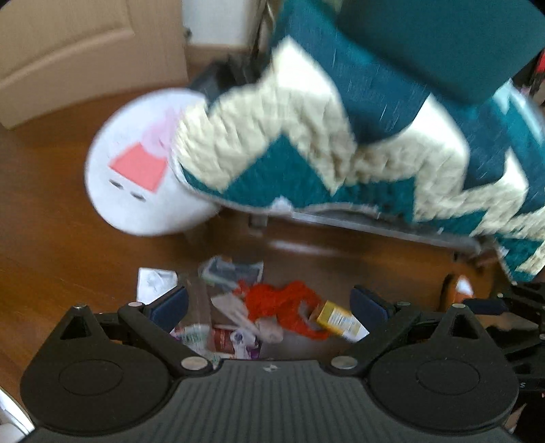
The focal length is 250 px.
Range to point (488, 206) in inches? Answer in a sentence. -> Seen from the camera, point (488, 206) lies at a depth of 10.0in.
Range to the wooden floor at (51, 222) in inches? Answer in a sentence. -> Seen from the camera, the wooden floor at (51, 222) lies at a depth of 18.1in.
Range to the zigzag blanket at (340, 136) in inches? Answer in a sentence. -> Seen from the camera, the zigzag blanket at (340, 136) lies at a depth of 8.3in.
Range to the orange plastic bag at (286, 303) in inches? Answer in a sentence. -> Seen from the camera, the orange plastic bag at (286, 303) lies at a depth of 17.6in.
Range to the teal bin at (442, 44) in inches? Answer in a sentence. -> Seen from the camera, the teal bin at (442, 44) lies at a depth of 5.9in.
